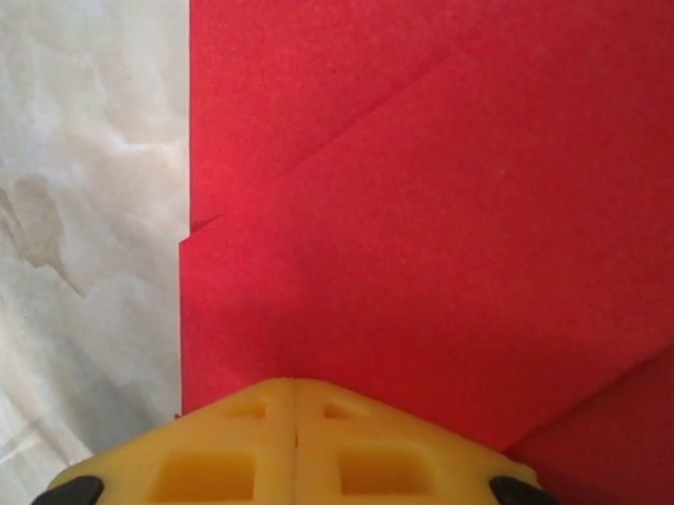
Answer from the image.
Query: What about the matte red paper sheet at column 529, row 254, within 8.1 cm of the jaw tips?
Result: Yes.
